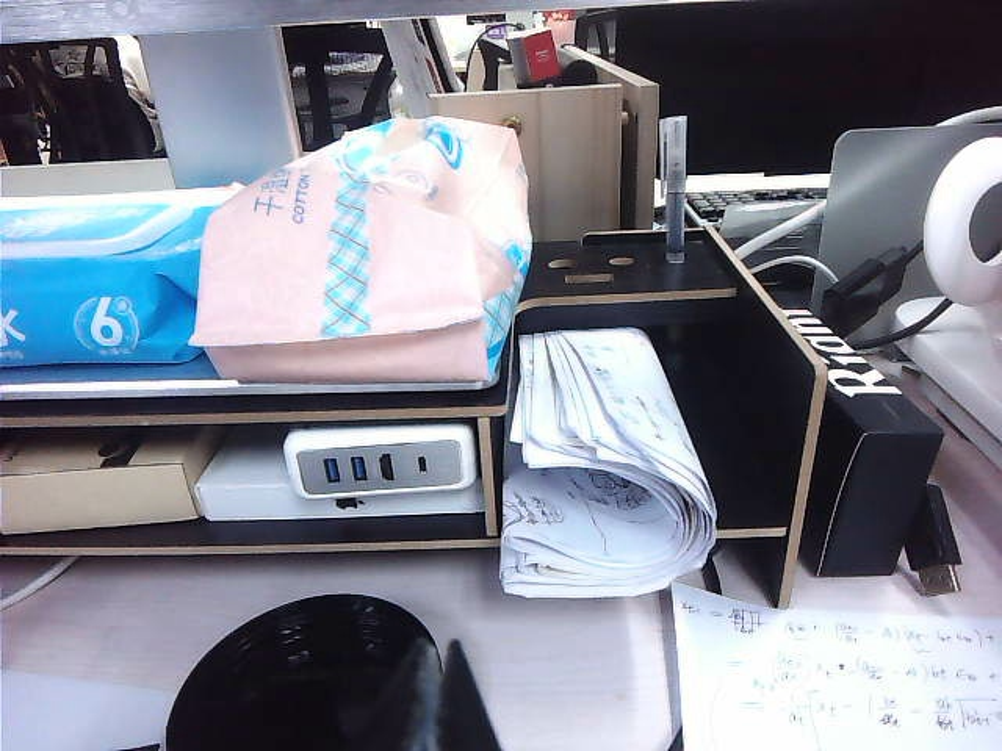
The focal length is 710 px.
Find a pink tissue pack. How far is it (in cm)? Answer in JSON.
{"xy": [368, 258], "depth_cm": 26.4}
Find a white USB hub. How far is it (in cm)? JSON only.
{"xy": [379, 463], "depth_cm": 29.8}
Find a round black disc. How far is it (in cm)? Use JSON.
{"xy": [299, 675], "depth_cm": 30.0}
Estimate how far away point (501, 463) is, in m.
0.308
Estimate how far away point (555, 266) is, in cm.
41.7
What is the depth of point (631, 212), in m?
0.471
